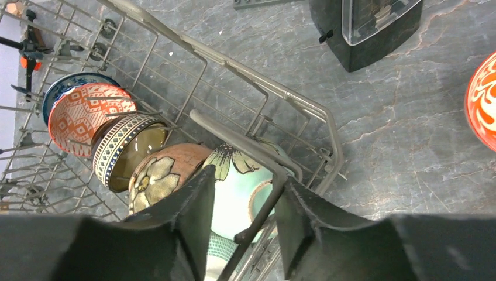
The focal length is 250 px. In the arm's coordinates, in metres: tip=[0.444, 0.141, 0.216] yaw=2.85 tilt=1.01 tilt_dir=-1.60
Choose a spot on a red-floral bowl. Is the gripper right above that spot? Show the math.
Red-floral bowl: at (481, 91)
Where the gripper would land: (304, 163)
Error right in the image ≈ 0.163 m
Error up in the image ≈ 0.065 m
Image right, in the arm's axes = (cos(yaw), sin(yaw)) = (cos(2.85), sin(2.85)) = (-0.958, 0.287)
Image up, in the arm's axes = (-sin(yaw), cos(yaw)) = (-0.287, -0.958)
Move = error right * image right + error up * image up = 0.163 * (-0.958, 0.287) + 0.065 * (-0.287, -0.958) = (-0.175, -0.015) m
Goal = tip + move = (0.444, 0.141) + (-0.175, -0.015) = (0.269, 0.126) m
Distance to move = sqrt((-0.175)^2 + (-0.015)^2) = 0.176 m
Lined up (within 0.02 m)? 0.176 >= 0.02, so no
